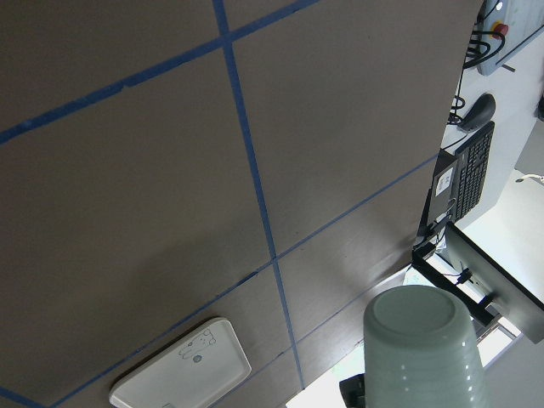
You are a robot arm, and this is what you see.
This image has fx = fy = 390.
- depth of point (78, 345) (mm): 519
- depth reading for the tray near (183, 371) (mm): 717
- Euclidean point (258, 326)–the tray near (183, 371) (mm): 165
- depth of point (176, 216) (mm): 475
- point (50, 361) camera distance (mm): 506
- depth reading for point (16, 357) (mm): 468
